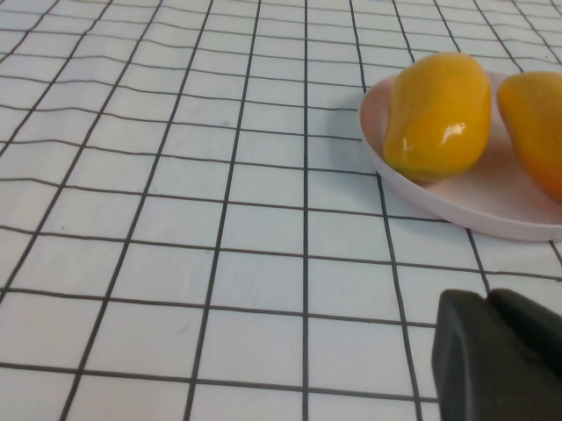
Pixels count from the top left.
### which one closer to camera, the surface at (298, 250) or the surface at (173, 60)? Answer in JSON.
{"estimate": "surface at (298, 250)"}

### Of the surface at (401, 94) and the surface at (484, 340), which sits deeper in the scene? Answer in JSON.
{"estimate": "surface at (401, 94)"}

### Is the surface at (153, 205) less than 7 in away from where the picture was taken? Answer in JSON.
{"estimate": false}

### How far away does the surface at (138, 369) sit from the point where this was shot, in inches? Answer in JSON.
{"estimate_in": 9.3}

